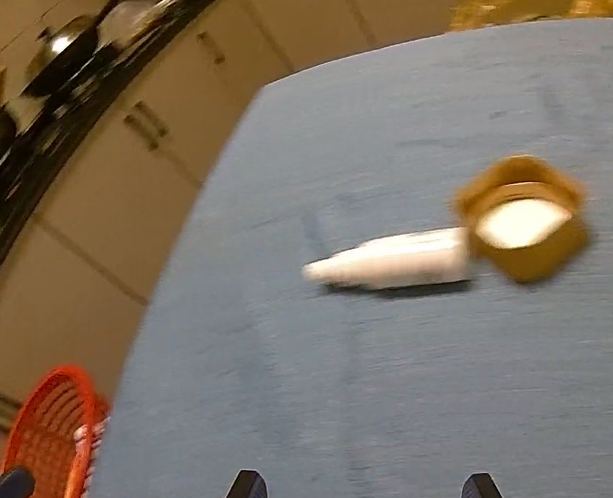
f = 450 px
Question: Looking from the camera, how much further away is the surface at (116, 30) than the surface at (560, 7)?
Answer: 66.1 centimetres

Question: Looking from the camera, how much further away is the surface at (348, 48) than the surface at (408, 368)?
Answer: 137.9 centimetres

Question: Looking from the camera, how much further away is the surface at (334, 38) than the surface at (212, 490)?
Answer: 134.5 centimetres

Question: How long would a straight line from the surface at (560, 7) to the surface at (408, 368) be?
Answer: 90.2 centimetres

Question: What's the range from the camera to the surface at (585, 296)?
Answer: 20.3 centimetres

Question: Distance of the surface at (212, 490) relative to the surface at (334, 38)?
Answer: 165.1 centimetres

